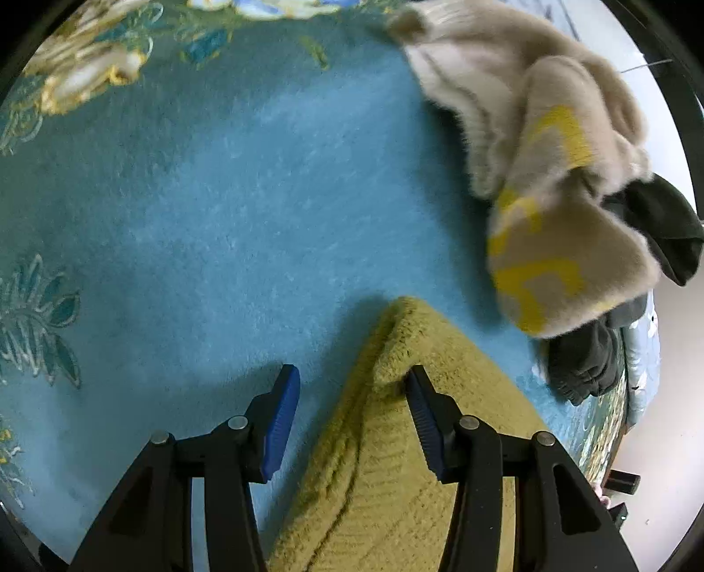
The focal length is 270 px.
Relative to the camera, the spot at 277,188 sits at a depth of 6 inches.
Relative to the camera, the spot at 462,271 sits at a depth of 7 inches.
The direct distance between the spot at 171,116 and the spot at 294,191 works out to 4 inches.
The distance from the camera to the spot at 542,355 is 9 inches.
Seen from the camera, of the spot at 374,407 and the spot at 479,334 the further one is the spot at 479,334.
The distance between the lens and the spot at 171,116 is 5 inches.
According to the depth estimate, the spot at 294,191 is 6 inches from the camera.
